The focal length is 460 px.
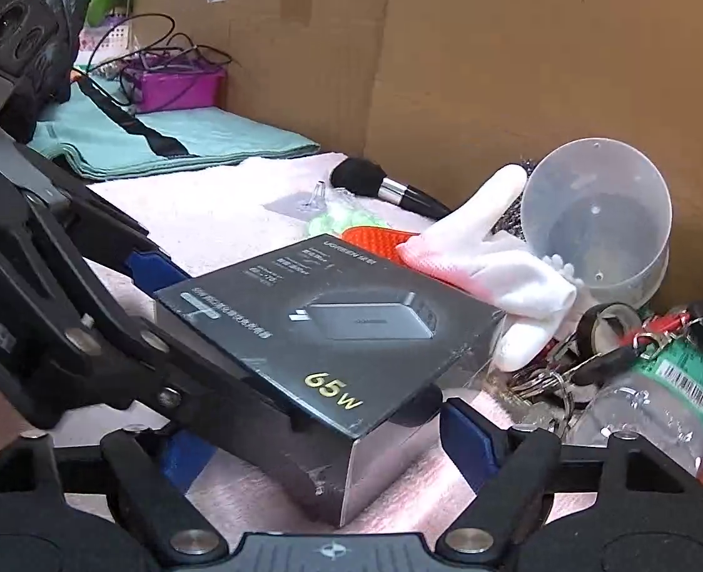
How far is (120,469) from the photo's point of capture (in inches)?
2.70

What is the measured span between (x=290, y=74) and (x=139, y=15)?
738 millimetres

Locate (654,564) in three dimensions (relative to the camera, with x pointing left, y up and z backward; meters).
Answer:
(-0.041, -0.037, -0.042)

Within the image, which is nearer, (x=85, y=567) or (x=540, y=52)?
(x=85, y=567)

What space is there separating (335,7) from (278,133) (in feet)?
0.61

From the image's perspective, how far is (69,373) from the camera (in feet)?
0.28

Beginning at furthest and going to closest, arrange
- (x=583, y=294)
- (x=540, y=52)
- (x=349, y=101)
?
(x=349, y=101), (x=540, y=52), (x=583, y=294)

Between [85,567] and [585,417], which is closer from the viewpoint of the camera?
[85,567]

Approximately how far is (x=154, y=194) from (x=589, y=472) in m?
0.39

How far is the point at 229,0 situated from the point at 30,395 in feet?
2.50

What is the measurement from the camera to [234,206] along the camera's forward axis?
381 mm

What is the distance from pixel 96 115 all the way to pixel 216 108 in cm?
20.1

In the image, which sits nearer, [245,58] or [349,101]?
[349,101]

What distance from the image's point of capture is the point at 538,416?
211mm

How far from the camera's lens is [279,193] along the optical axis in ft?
1.40

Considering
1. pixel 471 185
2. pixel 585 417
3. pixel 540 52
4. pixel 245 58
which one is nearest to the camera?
pixel 585 417

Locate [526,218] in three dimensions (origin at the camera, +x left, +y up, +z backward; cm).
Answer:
(-11.8, 4.5, -29.1)

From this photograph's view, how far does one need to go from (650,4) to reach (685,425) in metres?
0.30

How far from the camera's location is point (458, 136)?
42.2 cm

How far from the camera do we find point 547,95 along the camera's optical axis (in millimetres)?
340

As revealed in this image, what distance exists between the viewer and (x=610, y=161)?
240 mm

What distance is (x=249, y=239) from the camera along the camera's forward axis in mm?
336

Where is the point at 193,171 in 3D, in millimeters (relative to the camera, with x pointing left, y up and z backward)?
(161, 118, -440)
